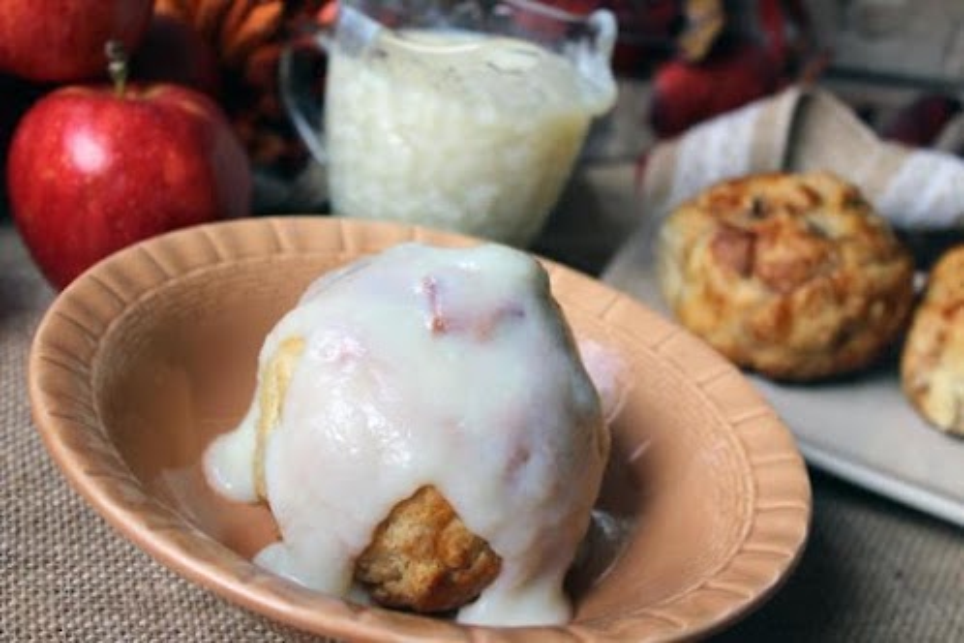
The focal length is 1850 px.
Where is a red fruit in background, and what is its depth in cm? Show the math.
Position in the image: (120, 171)
Edge pixels: (10, 198), (239, 142)
Span in the image = sqrt((239 - 10)**2 + (198 - 142)**2) = 236 px
Real span ~ 7.2 cm
Depth = focal length * real span / span in the image = 1850 * 7.2 / 236 = 56.4 cm
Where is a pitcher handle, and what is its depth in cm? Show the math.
Position in the image: (301, 90)
Edge pixels: (301, 37), (318, 161)
Span in the image = sqrt((318 - 301)**2 + (161 - 37)**2) = 125 px
Real span ~ 4.6 cm
Depth = focal length * real span / span in the image = 1850 * 4.6 / 125 = 68.1 cm
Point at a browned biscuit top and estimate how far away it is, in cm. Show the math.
Position in the image: (786, 274)
Edge pixels: (659, 243), (910, 305)
Span in the image = sqrt((910 - 659)**2 + (305 - 243)**2) = 259 px
Real span ~ 8.4 cm
Depth = focal length * real span / span in the image = 1850 * 8.4 / 259 = 60.0 cm
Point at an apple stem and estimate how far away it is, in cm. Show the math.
Position in the image: (117, 66)
Edge pixels: (113, 41), (120, 97)
Span in the image = sqrt((120 - 113)**2 + (97 - 41)**2) = 56 px
Real span ~ 1.7 cm
Depth = focal length * real span / span in the image = 1850 * 1.7 / 56 = 56.2 cm
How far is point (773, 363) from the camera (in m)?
0.60
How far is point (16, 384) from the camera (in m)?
0.55
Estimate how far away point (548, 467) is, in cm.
45.4
